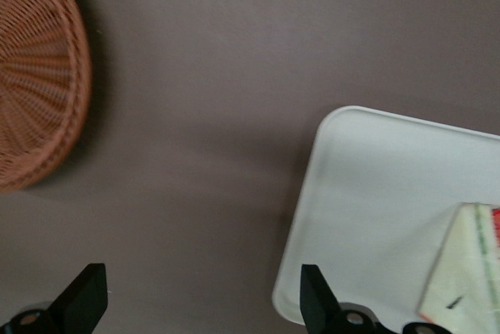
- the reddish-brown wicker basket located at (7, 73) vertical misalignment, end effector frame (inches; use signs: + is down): -4.6
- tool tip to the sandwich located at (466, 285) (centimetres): 32.0
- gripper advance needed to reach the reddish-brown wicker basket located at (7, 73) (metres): 0.240
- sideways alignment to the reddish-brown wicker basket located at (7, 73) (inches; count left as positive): 9.7
